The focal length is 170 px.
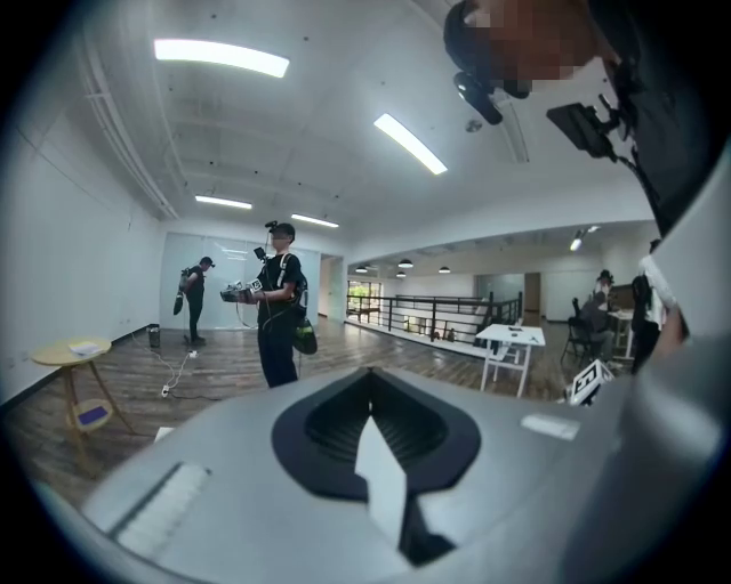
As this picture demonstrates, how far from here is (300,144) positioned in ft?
7.746

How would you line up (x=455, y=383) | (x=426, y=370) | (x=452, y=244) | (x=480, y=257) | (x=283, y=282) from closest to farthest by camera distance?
(x=283, y=282) < (x=455, y=383) < (x=426, y=370) < (x=452, y=244) < (x=480, y=257)

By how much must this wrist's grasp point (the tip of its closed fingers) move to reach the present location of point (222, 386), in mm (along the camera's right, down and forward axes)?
(-1538, 986, 1253)

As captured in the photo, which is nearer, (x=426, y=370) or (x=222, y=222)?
(x=426, y=370)

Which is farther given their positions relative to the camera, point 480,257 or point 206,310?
point 480,257

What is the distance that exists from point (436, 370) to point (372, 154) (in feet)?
12.144

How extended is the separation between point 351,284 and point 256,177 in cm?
377.0

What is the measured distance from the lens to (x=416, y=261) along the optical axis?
5.186 meters

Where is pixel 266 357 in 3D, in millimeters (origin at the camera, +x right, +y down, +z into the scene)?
(-818, 569, 1241)

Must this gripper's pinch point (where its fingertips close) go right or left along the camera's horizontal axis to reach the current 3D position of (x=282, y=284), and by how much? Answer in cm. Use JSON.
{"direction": "left", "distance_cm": 64.1}

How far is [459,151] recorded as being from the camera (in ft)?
7.318

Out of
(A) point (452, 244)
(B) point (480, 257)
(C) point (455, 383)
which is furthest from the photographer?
(B) point (480, 257)

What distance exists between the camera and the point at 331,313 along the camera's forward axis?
543.1cm

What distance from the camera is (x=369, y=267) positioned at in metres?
5.249

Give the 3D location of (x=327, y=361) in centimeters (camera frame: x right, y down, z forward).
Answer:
(-59.5, 109.5, 243.8)

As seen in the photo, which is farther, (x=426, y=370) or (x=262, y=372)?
(x=426, y=370)

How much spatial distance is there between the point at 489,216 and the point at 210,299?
596.8 cm

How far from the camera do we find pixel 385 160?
278.9 centimetres

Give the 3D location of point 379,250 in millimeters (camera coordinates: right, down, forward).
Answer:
(335, -999, 4480)

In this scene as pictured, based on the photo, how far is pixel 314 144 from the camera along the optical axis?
2.400 metres

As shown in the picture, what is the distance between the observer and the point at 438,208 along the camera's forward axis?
10.525 feet

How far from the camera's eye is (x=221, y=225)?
3349 mm

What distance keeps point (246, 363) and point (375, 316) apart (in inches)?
141.82

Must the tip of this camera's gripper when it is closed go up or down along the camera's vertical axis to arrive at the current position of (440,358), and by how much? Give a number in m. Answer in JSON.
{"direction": "down", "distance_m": 1.116}

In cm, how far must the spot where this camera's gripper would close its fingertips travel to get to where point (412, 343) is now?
368.8

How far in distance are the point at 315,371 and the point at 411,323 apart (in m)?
2.788

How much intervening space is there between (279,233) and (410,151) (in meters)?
1.670
